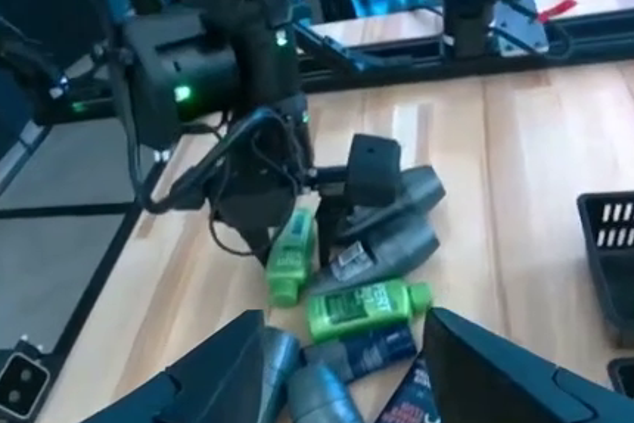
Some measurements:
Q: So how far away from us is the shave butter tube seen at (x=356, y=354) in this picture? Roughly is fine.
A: 35 centimetres, roughly.
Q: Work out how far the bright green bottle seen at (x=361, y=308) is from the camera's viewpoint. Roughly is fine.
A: It's roughly 36 centimetres from the lens.
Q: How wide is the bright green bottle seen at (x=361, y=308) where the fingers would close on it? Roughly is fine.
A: Approximately 3 centimetres.
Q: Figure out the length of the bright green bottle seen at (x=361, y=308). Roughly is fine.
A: close to 10 centimetres
